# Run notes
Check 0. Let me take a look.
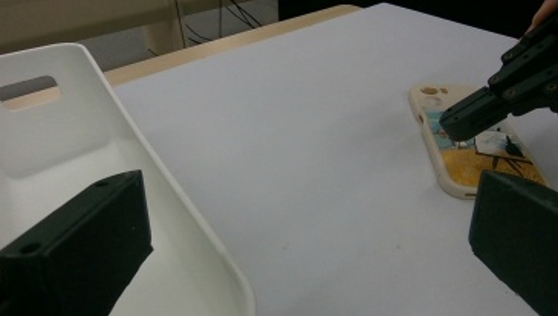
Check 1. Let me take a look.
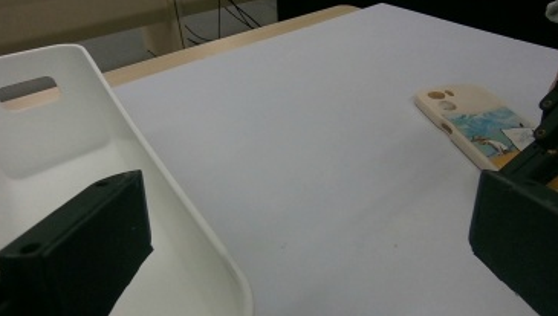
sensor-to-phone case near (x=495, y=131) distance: 12 inches
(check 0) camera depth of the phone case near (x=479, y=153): 11 inches
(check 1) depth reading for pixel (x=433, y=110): 13 inches
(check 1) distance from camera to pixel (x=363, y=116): 14 inches
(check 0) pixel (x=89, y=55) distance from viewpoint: 10 inches
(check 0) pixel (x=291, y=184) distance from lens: 11 inches
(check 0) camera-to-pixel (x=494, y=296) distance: 8 inches
